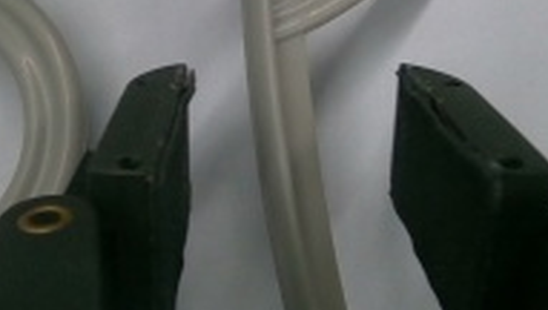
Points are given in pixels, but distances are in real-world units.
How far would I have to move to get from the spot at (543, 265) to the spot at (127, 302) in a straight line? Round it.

5 cm

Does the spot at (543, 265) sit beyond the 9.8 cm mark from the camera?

no

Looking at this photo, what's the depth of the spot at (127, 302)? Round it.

8 cm

